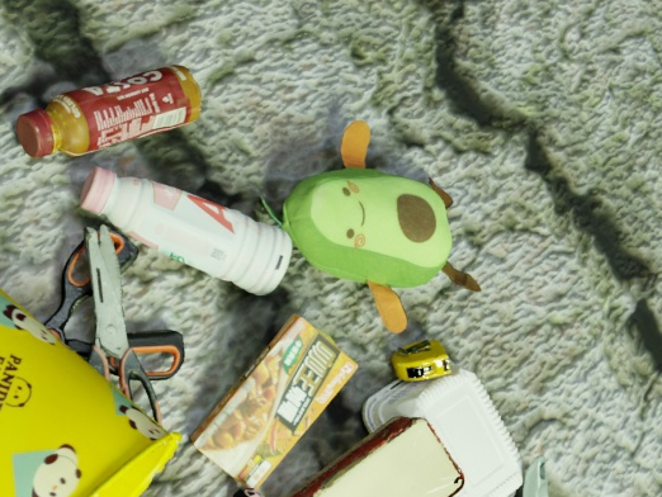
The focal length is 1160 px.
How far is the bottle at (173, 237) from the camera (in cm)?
108.0
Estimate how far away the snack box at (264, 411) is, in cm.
106.8
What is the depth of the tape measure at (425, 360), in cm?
118.5
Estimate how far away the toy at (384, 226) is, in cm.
118.0
